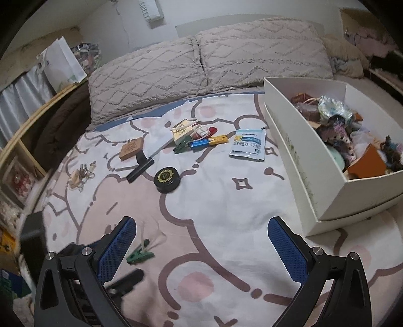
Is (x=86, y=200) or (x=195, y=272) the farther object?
(x=86, y=200)

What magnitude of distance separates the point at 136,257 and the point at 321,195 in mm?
252

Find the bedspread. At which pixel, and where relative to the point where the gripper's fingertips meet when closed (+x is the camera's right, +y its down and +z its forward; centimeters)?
[227,201], offset (3.5, 0.6, 10.2)

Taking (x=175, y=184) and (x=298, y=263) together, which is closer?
(x=298, y=263)

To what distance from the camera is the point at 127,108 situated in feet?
2.103

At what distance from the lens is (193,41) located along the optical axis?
0.576 m

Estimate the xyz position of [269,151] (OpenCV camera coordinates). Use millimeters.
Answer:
(129, -42, 279)

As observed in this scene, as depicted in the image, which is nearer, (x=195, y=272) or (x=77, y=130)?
(x=195, y=272)

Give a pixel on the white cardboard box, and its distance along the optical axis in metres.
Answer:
[314, 161], 0.139 metres

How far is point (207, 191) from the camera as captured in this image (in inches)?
9.93

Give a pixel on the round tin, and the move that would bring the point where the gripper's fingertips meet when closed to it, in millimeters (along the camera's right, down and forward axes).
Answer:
[167, 179], offset (-65, -26, 145)

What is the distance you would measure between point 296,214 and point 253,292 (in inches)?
4.82

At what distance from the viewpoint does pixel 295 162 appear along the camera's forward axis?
20.1 cm

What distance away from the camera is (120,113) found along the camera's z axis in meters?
0.654

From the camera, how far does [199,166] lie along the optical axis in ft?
0.951

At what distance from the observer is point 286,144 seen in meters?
0.230

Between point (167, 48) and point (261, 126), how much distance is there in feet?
2.066

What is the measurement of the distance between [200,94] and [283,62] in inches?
16.23

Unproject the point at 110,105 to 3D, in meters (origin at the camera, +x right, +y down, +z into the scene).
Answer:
(-0.470, -0.348, 0.635)

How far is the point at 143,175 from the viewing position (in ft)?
1.082
